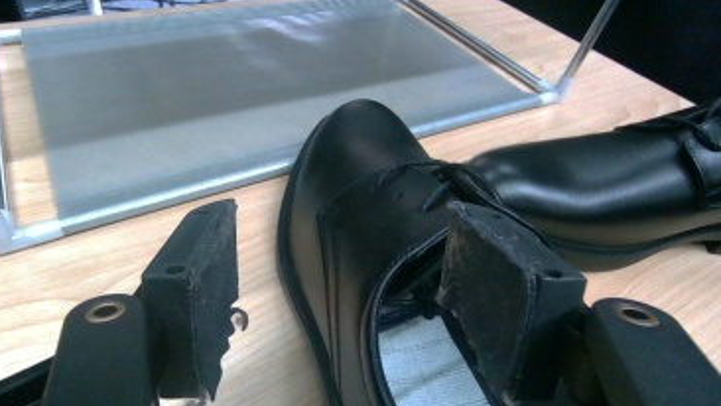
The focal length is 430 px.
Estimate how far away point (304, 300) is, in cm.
21.8
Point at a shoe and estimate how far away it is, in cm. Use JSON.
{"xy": [615, 190], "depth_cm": 24.0}
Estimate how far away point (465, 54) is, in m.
0.471
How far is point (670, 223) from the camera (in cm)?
25.2
